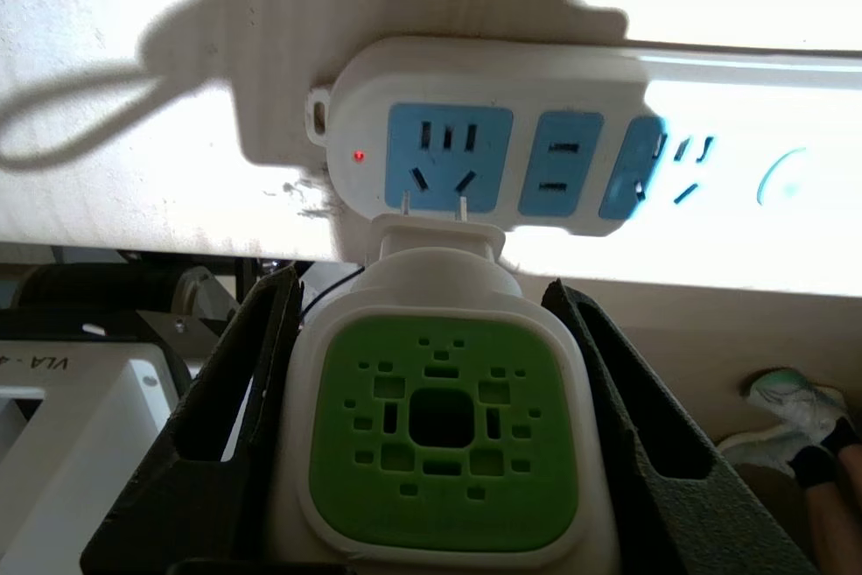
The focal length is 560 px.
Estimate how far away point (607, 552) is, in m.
0.07
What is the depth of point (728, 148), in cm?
14.9
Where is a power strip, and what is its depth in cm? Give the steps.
Pixel: (592, 141)
Opposite edges: (614, 230), (623, 49)
Apparent span = √((623 − 614)² + (230 − 49)²) = 181 px
Real span ≈ 5.0 cm
Distance from the camera = focal length × real span / apparent span = 560 × 5.0 / 181 = 15.5 cm
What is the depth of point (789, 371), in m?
1.17
